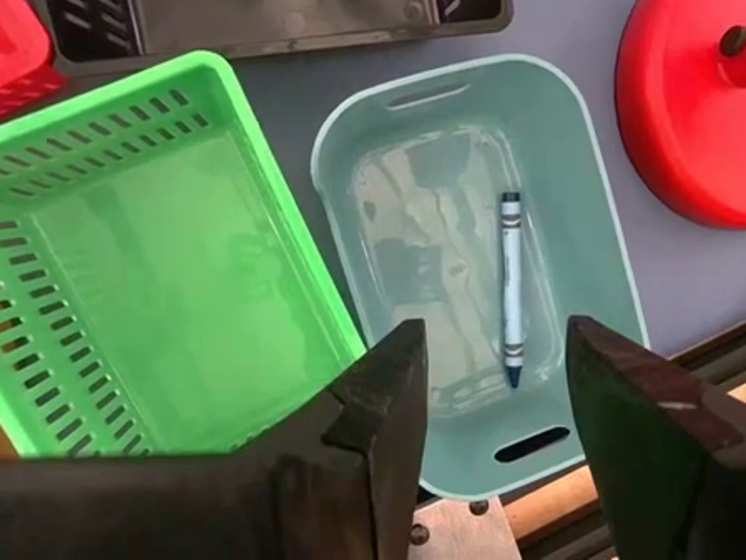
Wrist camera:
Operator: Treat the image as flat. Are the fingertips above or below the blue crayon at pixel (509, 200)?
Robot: below
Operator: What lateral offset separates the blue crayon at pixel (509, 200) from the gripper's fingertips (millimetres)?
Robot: right by 20 mm
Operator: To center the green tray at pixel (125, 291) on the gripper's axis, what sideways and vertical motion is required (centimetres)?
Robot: left by 14.3 cm / down by 3.7 cm
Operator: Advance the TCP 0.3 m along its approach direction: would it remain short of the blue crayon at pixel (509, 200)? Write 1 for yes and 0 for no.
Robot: 0
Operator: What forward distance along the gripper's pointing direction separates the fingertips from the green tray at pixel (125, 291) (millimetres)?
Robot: about 109 mm
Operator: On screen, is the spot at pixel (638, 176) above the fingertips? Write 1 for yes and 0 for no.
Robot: 1
